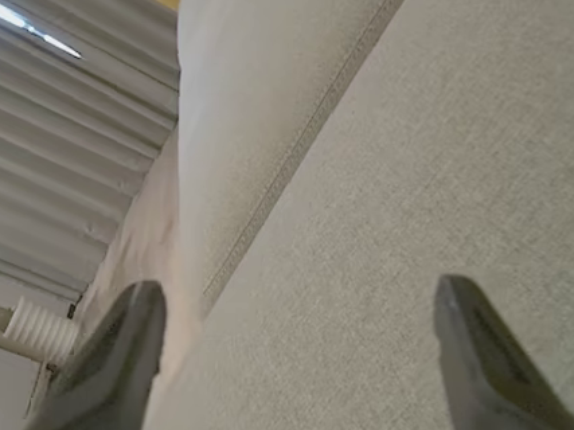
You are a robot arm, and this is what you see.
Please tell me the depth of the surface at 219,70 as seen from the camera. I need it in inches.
36.2 inches
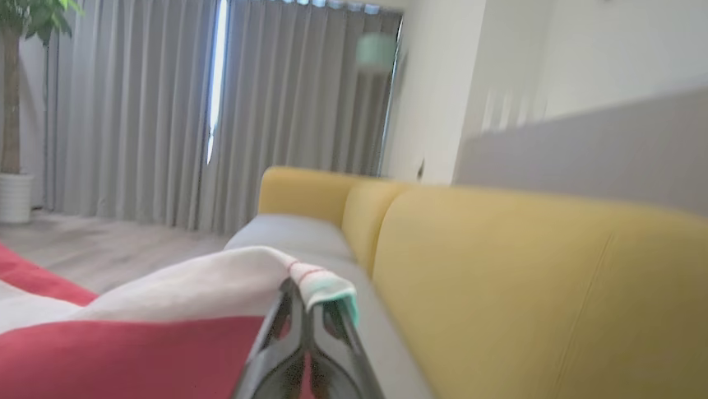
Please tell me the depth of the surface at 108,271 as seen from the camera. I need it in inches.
78.0 inches
